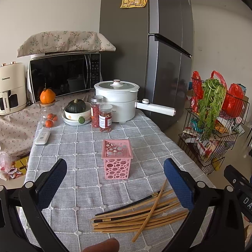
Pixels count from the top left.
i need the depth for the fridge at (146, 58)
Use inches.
26 in.
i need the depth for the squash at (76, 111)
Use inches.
21 in.
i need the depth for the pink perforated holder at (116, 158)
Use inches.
11 in.
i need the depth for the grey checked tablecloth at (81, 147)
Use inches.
17 in.
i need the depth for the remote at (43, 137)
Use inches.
17 in.
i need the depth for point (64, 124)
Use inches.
22 in.
